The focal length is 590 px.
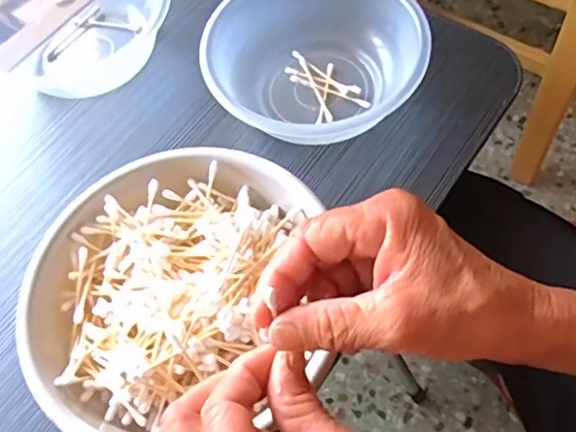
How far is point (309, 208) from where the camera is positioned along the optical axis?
0.371 meters

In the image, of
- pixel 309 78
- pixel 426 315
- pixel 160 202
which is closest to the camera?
pixel 426 315

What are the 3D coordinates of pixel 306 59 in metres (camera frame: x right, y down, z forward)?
(0.016, -0.135, 0.505)

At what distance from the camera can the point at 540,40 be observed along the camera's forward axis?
44.54 inches

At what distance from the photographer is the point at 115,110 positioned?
1.663ft

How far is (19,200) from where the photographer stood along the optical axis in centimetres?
47.0

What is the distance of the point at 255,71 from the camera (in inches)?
19.36

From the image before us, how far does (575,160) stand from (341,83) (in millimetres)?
670

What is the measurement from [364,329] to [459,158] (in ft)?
0.790

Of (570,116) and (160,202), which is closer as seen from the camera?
(160,202)

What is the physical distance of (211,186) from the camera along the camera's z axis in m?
0.398

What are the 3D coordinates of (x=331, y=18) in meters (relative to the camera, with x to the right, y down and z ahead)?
(0.038, -0.168, 0.497)

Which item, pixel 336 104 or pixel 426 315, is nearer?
pixel 426 315

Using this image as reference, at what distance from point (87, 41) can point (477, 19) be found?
3.007 feet

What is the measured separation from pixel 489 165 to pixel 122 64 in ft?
2.246

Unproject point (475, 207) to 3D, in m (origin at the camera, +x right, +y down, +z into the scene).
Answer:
(0.155, -0.007, 0.478)

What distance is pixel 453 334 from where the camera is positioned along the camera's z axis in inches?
9.62

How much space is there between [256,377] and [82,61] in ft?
1.245

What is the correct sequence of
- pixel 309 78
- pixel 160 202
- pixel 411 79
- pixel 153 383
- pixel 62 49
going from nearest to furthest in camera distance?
pixel 153 383 → pixel 160 202 → pixel 411 79 → pixel 309 78 → pixel 62 49

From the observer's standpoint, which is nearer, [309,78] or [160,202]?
[160,202]

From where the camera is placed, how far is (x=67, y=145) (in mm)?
492

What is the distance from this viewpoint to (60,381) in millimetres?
339

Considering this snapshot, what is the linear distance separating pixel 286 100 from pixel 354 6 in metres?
0.097
